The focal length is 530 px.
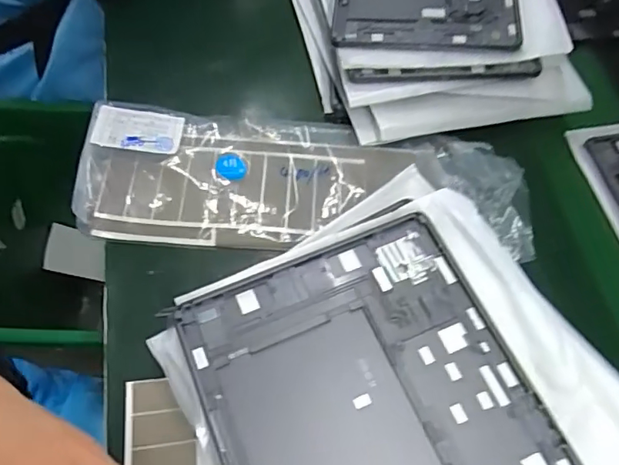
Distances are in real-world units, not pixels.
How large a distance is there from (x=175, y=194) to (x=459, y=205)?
22.4 centimetres

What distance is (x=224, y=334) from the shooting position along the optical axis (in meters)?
0.303

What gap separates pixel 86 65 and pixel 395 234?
49.0 cm

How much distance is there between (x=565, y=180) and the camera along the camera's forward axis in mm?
443

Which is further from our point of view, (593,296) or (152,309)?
(593,296)

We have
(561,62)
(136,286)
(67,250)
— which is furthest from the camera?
(67,250)

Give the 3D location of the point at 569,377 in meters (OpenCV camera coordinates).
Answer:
(0.143, 0.080, 0.291)

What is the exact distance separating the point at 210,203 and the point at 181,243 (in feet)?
0.131

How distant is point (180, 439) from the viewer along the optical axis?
14.15 inches

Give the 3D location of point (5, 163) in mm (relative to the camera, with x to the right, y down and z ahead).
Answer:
(-411, -93, 715)

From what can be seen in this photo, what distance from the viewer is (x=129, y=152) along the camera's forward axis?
17.10 inches

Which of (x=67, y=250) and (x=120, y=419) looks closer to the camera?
(x=120, y=419)

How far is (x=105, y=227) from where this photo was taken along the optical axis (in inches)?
16.64

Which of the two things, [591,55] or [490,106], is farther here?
[591,55]

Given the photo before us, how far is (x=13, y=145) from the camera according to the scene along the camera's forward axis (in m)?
0.696

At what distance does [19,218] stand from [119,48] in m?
0.280

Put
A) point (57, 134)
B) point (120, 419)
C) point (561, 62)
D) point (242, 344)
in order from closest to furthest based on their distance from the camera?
point (242, 344) → point (120, 419) → point (561, 62) → point (57, 134)

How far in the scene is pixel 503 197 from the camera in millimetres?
441

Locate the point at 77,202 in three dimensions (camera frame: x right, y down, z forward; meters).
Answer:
(-0.182, -0.024, 0.416)

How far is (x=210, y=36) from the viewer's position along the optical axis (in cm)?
66.5

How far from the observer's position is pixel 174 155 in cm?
43.2

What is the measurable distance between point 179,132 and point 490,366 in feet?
0.994

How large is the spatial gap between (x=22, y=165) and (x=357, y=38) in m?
0.505
